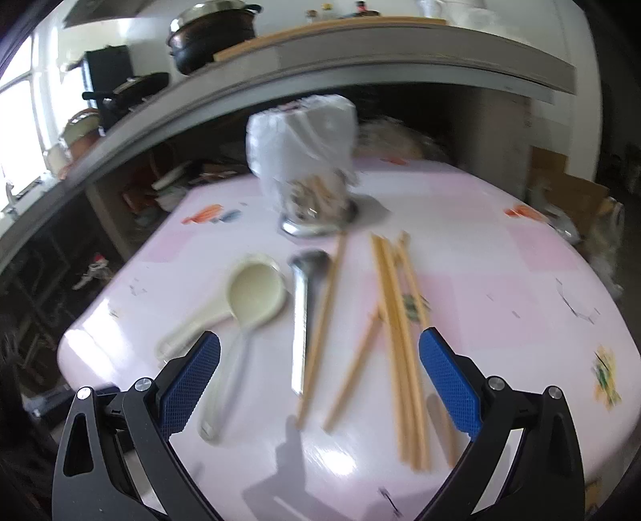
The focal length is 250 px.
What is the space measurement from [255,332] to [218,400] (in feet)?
0.246

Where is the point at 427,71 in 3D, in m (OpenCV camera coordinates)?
(0.200, -0.353, 0.312)

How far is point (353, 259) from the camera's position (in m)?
0.280

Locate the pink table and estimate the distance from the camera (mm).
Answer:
(500, 280), 208 mm

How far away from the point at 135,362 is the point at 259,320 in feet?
0.540

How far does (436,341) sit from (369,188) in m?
0.358

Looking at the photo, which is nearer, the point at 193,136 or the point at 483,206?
the point at 483,206

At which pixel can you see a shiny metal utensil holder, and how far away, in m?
(312,200), 0.309 m

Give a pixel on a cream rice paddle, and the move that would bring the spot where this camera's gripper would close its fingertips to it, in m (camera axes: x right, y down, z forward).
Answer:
(192, 328), offset (-0.130, 0.029, 0.095)

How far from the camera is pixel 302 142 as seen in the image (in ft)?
0.794

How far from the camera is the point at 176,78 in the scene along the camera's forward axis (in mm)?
755

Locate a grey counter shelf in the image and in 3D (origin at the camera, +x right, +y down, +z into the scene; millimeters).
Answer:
(360, 60), at (72, -342, 302)

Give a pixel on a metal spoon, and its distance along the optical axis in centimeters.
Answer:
[300,320], 22.3 centimeters

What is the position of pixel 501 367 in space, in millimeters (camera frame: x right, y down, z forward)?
(147, 82, 143)

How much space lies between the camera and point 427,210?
13.01 inches

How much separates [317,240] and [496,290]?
0.225m

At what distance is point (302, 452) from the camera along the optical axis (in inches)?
5.26

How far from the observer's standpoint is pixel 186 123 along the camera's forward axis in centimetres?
47.4

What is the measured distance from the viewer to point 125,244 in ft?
2.902

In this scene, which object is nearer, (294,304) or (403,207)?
(294,304)

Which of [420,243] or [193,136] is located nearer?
[420,243]

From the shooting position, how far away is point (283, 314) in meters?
0.236

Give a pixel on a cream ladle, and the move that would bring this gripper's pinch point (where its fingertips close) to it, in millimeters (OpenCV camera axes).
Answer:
(256,296), offset (-61, -5, 107)
